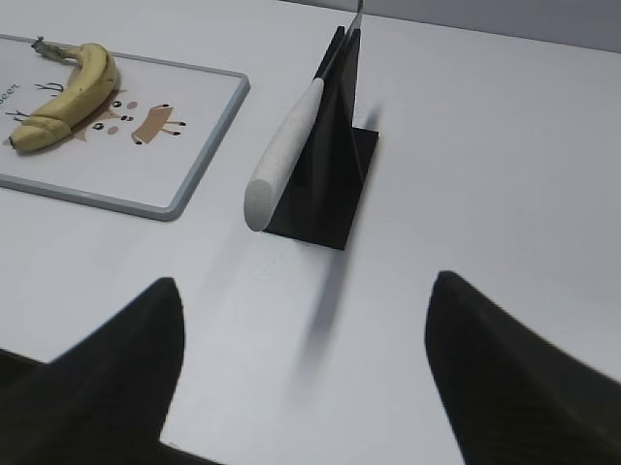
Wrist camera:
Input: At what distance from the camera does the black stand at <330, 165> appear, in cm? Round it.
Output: 43cm
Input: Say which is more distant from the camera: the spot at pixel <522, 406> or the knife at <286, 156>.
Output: the knife at <286, 156>
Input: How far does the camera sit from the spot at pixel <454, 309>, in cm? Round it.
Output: 10cm
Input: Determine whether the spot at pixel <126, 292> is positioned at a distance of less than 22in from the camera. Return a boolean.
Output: true
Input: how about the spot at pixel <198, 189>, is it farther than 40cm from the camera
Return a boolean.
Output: true
